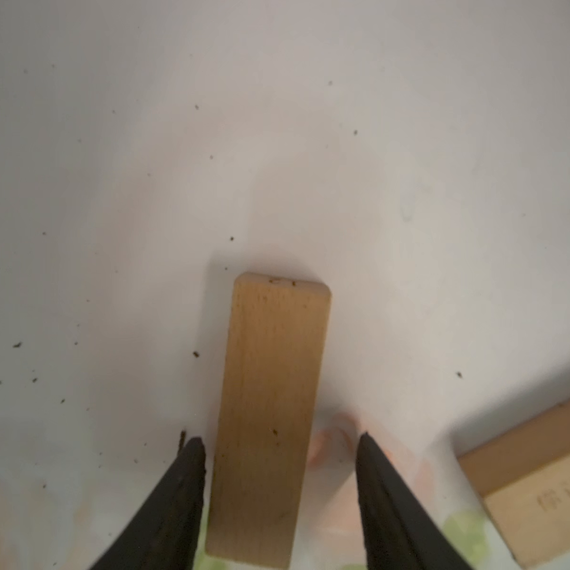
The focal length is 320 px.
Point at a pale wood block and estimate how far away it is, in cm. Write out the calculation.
Location: (279, 311)
Edge pixels: (219, 413), (311, 427)
Apparent size = √((311 − 219)² + (427 − 413)²) = 93 px
Real size ≈ 2.5 cm
Depth = focal length × real size ÷ apparent size = 320 × 2.5 ÷ 93 = 8.6 cm
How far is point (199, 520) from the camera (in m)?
0.09
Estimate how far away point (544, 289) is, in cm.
9.1
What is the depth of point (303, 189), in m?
0.09
